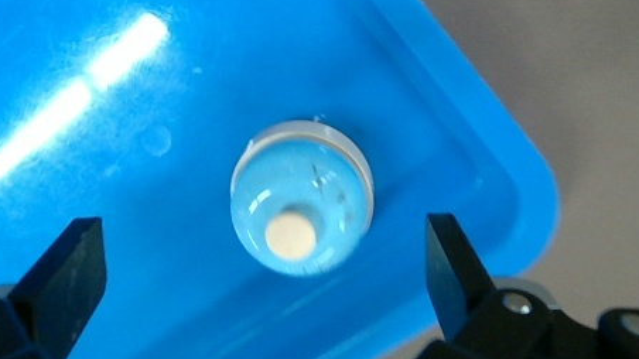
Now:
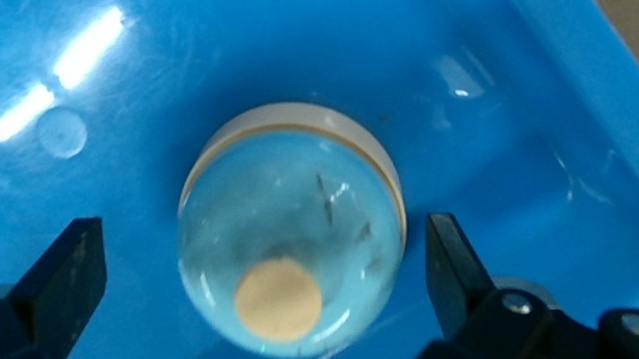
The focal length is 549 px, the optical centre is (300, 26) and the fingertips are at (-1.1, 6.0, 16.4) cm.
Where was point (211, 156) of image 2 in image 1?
[251, 154]
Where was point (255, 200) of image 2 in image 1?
[276, 180]
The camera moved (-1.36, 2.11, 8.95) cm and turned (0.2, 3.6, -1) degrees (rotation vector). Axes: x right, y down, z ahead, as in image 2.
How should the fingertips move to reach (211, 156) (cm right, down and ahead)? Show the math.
In image 1: (251, 154)
Lens distortion: small
Corrected for the turn = (251, 154) rotated by (-0.2, -3.6, 1) degrees = (214, 156)
Parallax in x = 214 - 211 = 3 px, too small to triangulate
Depth ~ 14.5 cm
Right of the camera = (x - centre x) * depth / focal length = (211 - 300) * 14.5 / 549 = -2.4 cm
Down from the camera = (y - centre y) * depth / focal length = (156 - 26) * 14.5 / 549 = 3.4 cm
Offset = (right, down, depth) - fingertips = (-2.4, 3.4, 14.5) - (-1.1, 6.0, 16.4) = (-1.3, -2.6, -1.9) cm
Would closing now pinch that exact spot? no
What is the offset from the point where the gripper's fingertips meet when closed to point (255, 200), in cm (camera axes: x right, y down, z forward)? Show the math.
In image 1: (276, 180)
Lens distortion: small
Corrected for the turn = (276, 180) rotated by (-0.2, -3.6, 1) degrees = (239, 182)
Parallax in y = 182 - 200 = -18 px
Pixels from centre = 182 - 26 = 156 px
Depth = (focal length * move down - pixels from centre * move ahead) / parallax = (549 * 2.11 - 156 * 8.95) / (-18) = (1158.39 - 1396.2) / (-18) = -237.81 / (-18) = 13.2 cm
Right of the camera = (x - centre x) * depth / focal length = (255 - 300) * 13.2 / 549 = -1.1 cm
Down from the camera = (y - centre y) * depth / focal length = (200 - 26) * 13.2 / 549 = 4.2 cm
Offset = (right, down, depth) - fingertips = (-1.1, 4.2, 13.2) - (-1.1, 6.0, 16.4) = (0.0, -1.8, -3.2) cm
Would closing now pinch that exact spot? no
